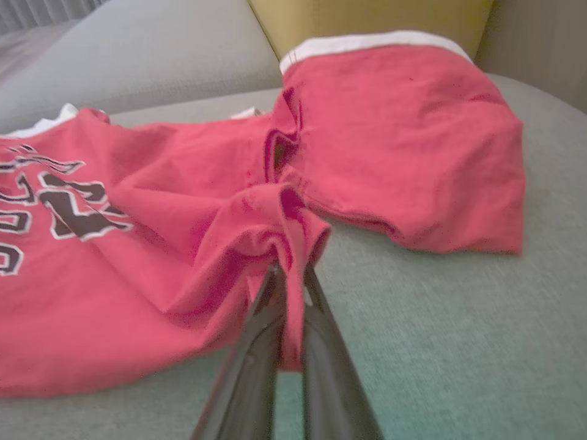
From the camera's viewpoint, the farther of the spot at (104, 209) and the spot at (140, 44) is the spot at (140, 44).
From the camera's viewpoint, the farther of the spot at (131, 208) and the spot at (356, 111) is the spot at (356, 111).
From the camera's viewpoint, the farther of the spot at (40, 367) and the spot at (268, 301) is the spot at (40, 367).
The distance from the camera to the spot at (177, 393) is 132mm.
